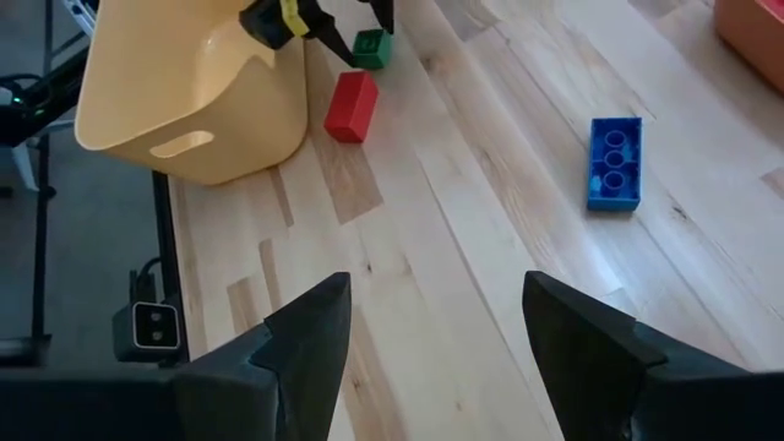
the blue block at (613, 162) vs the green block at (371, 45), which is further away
The green block.
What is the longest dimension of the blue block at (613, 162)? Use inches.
2.7 inches.
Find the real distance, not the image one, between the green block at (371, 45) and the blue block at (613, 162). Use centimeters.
24.8 centimeters.
